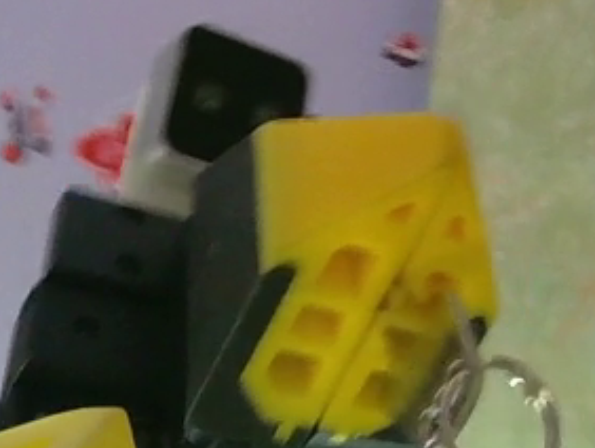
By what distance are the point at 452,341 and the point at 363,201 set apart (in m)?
0.038

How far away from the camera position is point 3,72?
71.1 centimetres

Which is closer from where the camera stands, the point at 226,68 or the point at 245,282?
the point at 245,282

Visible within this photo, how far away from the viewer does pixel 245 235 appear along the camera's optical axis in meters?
0.155

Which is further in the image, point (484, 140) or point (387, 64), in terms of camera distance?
point (387, 64)

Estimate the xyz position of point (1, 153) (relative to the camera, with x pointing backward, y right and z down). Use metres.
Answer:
(-0.712, -0.244, -0.061)

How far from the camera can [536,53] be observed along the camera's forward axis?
552 millimetres

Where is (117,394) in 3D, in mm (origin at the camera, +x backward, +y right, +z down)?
(-177, -36, 34)

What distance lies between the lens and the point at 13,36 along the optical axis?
712 millimetres

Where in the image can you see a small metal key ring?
(509, 430)

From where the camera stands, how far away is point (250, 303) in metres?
0.146

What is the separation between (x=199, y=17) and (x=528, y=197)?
1.208ft

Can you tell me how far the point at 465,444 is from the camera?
58.4 centimetres

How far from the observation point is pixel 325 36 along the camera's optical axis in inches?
30.45

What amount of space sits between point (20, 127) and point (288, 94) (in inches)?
20.75

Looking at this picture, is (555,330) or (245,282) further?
(555,330)

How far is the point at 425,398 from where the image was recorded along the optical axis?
0.551 feet

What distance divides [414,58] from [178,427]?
0.694 meters
